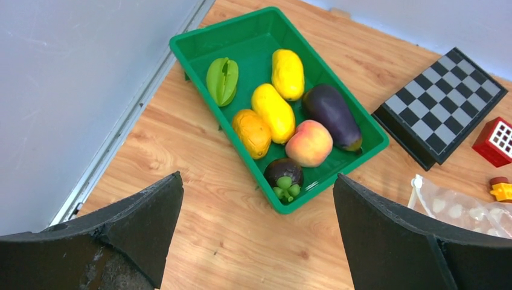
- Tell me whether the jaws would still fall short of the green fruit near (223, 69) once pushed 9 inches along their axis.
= yes
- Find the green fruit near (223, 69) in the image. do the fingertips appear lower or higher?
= lower
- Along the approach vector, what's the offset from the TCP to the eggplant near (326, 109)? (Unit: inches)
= 10.1
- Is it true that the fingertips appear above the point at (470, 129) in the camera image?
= no
